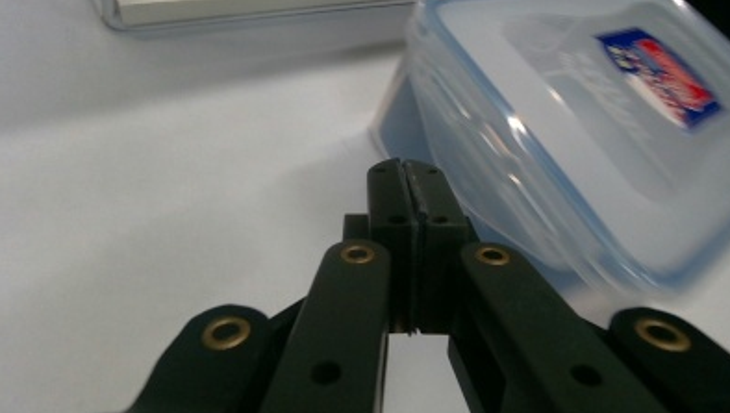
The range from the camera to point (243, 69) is 7 in.
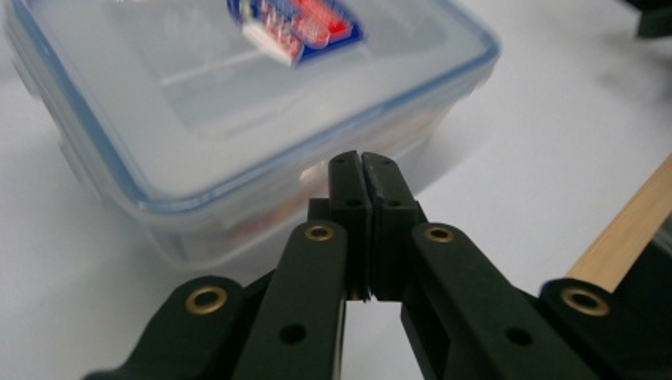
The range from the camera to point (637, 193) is 11 in.
